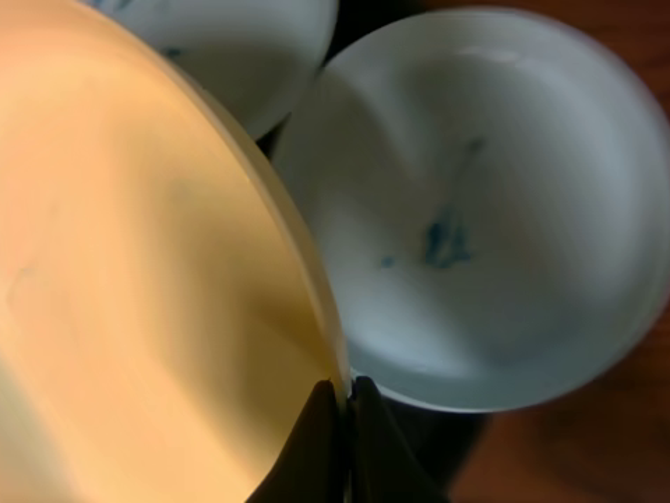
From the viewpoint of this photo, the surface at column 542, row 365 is 23cm away.
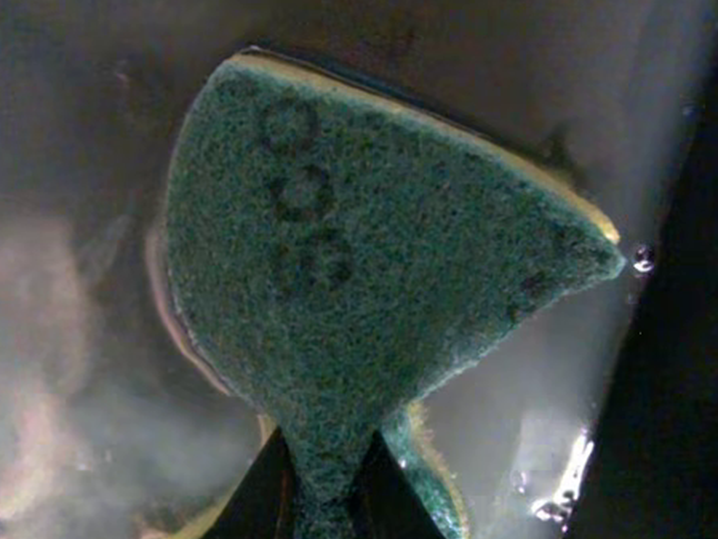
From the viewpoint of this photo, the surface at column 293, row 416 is 8cm away.
